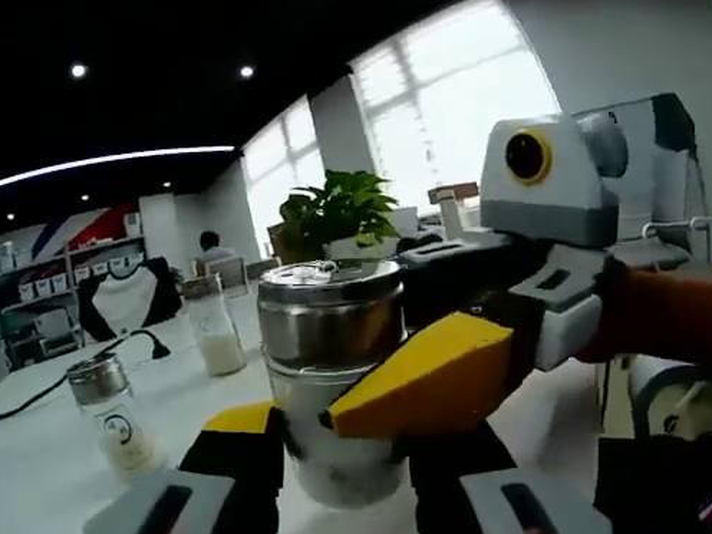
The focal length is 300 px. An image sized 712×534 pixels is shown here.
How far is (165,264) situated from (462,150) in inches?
85.59

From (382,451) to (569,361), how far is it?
0.182 metres

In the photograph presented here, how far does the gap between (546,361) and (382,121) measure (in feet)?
9.355

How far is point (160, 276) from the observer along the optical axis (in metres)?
1.003

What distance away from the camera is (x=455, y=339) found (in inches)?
2.66

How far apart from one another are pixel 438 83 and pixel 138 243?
187.02 inches

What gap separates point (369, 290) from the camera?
7.6cm

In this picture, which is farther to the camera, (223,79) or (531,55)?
(223,79)

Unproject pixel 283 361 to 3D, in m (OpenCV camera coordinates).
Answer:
(-0.020, 0.026, 0.081)

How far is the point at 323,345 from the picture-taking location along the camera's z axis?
0.245 feet

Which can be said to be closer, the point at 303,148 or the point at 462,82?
the point at 462,82

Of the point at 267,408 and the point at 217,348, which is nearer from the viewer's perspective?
the point at 267,408

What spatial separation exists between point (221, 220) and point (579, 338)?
538.8 cm

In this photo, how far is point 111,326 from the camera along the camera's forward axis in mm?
850

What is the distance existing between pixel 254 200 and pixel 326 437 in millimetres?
4429

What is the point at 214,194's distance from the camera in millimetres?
4869

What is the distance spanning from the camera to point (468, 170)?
2.180 meters

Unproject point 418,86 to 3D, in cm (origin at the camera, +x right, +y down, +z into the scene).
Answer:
(55.0, -156.3, 225.0)

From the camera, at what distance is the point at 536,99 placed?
5.486ft

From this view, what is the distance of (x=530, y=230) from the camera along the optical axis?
0.430 feet

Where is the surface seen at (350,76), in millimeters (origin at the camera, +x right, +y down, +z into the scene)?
(-39, -1909, 2602)

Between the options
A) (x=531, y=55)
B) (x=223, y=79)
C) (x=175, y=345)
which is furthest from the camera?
(x=223, y=79)

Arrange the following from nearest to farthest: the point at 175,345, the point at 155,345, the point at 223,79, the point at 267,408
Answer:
the point at 267,408
the point at 155,345
the point at 175,345
the point at 223,79
